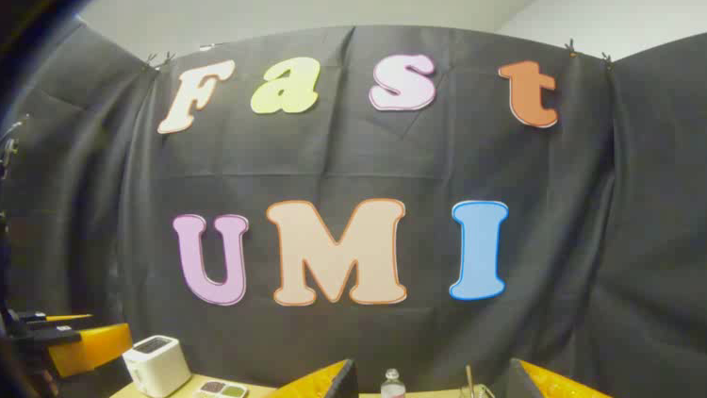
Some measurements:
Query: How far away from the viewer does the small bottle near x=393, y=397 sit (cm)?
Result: It's 54.5 centimeters away.
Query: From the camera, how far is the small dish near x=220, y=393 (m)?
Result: Approximately 0.660 meters.
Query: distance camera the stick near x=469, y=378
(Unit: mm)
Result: It's roughly 594 millimeters from the lens.
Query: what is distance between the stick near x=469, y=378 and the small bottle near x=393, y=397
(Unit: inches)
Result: Around 8.4 inches.
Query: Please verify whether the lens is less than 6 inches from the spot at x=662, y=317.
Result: No
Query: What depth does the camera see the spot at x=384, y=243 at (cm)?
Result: That's 75.3 centimeters.
